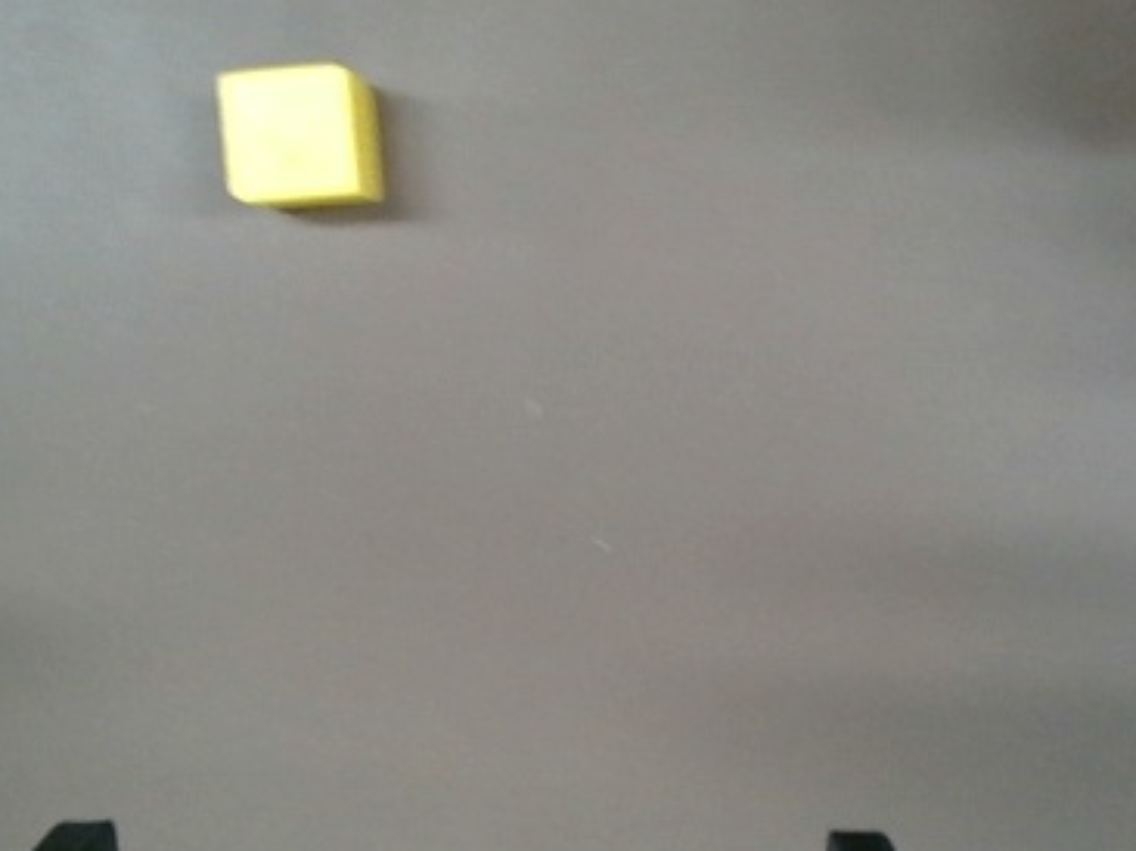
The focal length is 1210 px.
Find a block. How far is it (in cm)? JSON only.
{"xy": [296, 125], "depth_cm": 46.0}
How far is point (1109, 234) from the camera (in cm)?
50.5
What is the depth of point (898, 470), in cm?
52.3
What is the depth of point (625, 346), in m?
0.520
